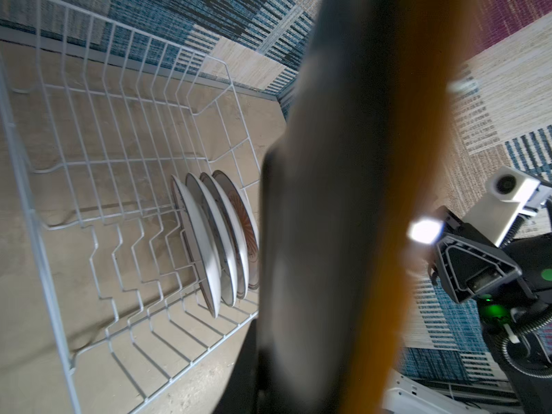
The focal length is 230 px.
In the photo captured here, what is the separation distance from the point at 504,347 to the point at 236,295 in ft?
1.219

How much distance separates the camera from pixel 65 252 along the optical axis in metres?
0.317

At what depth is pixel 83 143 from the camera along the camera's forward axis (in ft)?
1.195

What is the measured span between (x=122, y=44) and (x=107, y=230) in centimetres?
33.2

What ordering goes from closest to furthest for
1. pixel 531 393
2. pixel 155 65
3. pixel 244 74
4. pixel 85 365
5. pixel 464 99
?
pixel 85 365 < pixel 531 393 < pixel 155 65 < pixel 464 99 < pixel 244 74

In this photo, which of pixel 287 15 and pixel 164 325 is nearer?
pixel 164 325

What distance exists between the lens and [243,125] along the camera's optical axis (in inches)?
25.41

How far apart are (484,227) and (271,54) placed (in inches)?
24.09

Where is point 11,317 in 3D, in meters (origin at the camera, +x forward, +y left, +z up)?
(0.271, 0.296, -0.117)

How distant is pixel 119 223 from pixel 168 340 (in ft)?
0.618

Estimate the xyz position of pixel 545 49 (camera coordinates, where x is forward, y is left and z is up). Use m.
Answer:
(0.459, -0.562, 0.306)

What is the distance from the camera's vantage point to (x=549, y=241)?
0.890 feet

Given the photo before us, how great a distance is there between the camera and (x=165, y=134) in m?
0.465

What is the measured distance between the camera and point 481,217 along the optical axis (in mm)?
277

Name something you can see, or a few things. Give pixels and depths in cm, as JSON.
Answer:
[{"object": "dish rack", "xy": [107, 143], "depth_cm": 38.7}]

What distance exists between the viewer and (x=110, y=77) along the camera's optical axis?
0.424 metres

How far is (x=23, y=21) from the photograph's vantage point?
1.140ft

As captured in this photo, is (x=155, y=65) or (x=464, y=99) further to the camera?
(x=464, y=99)
